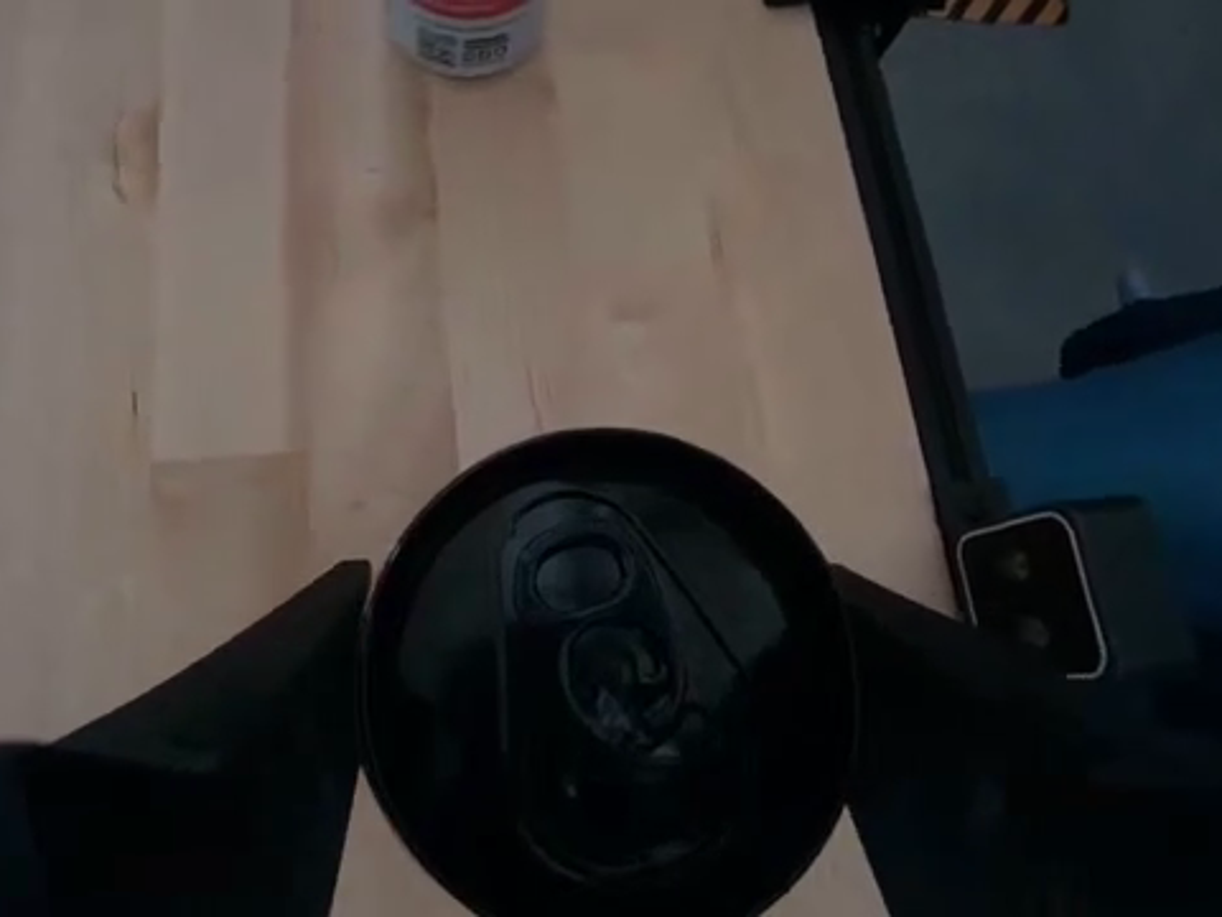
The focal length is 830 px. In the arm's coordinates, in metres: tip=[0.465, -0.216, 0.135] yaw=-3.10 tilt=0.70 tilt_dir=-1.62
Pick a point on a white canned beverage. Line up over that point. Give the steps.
White canned beverage: at (469, 47)
Spot straight below the gripper: (598, 609)
Gap right in the image ≈ -0.021 m
Gap up in the image ≈ 0.206 m
Image right, in the arm's axes = (cos(yaw), sin(yaw)) = (cos(-3.10), sin(-3.10)) = (-0.999, -0.042)
Image up, in the arm's axes = (-sin(yaw), cos(yaw)) = (0.042, -0.999)
Move = gap right × image right + gap up × image up = -0.021 × (-0.999, -0.042) + 0.206 × (0.042, -0.999) = (0.030, -0.205) m
New position = tip + move = (0.465, -0.216) + (0.030, -0.205) = (0.495, -0.421) m
Length of the move = √(0.030² + (-0.205)²) = 0.207 m
Lined up to begin with (within 0.02 m)? 0.207 ≥ 0.02, so no
